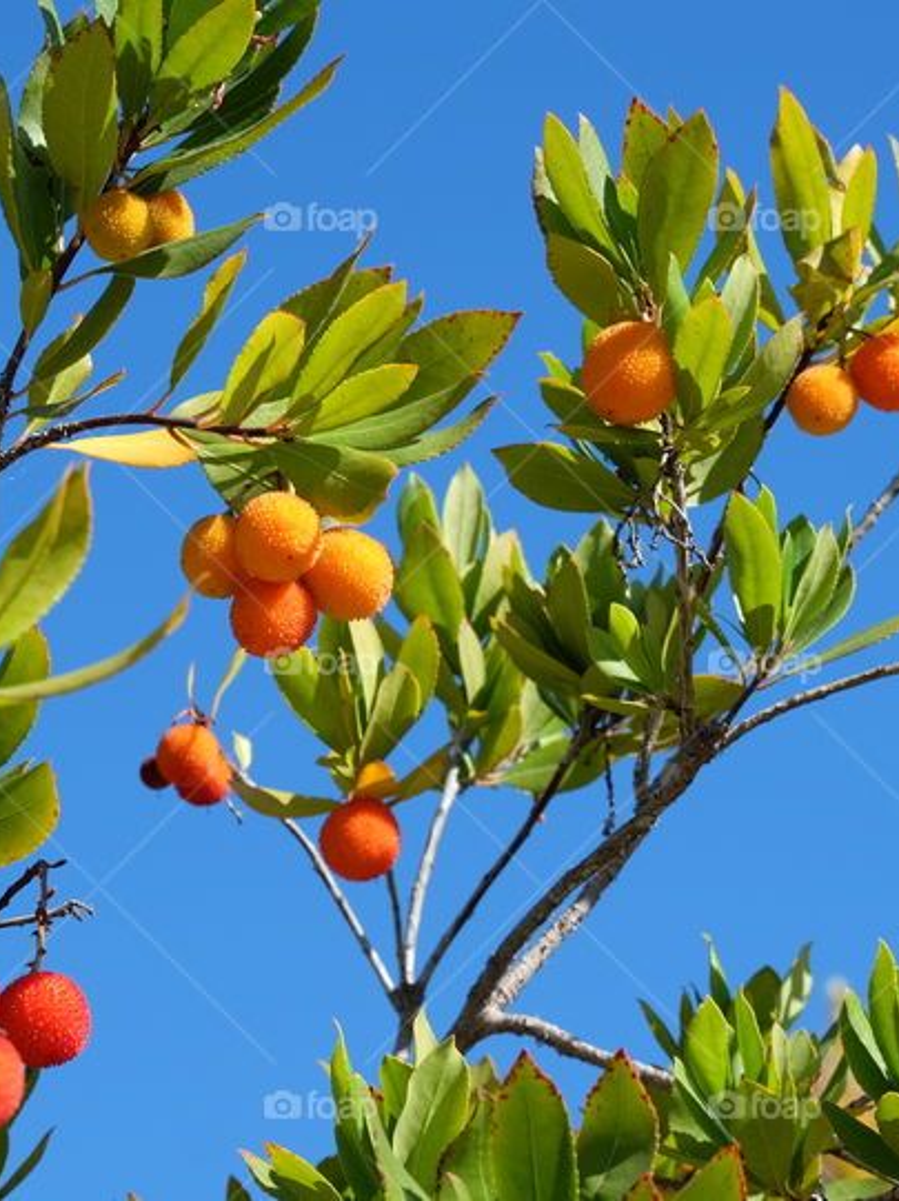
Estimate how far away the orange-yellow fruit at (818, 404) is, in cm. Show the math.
Edge pixels: (822, 362), (822, 437)
Actual size ≈ 10.0 cm
Size in the image = 437 - 362 = 75 px
Focal length ≈ 2040 px
Depth = focal length * actual size / size in the image = 2040 * 10.0 / 75 = 272.0 cm
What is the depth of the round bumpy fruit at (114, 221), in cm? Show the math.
Edge pixels: (114, 189), (114, 263)
Actual size ≈ 8.3 cm
Size in the image = 263 - 189 = 74 px
Depth = focal length * actual size / size in the image = 2040 * 8.3 / 74 = 228.8 cm
